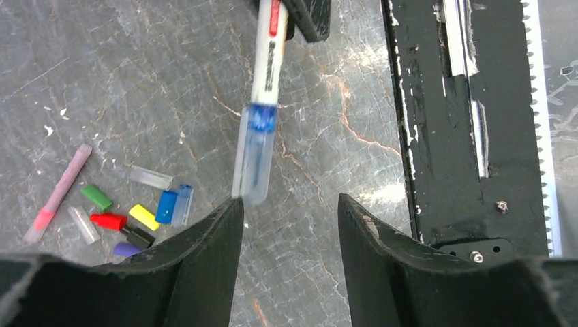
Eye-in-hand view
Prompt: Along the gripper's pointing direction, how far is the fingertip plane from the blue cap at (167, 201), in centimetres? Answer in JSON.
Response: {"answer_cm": 7.5}

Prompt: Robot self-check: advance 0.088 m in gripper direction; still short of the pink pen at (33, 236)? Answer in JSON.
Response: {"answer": false}

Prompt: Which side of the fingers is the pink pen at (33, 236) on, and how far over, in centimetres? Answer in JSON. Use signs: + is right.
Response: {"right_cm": -27.2}

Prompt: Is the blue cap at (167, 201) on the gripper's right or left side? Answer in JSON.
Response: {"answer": "left"}

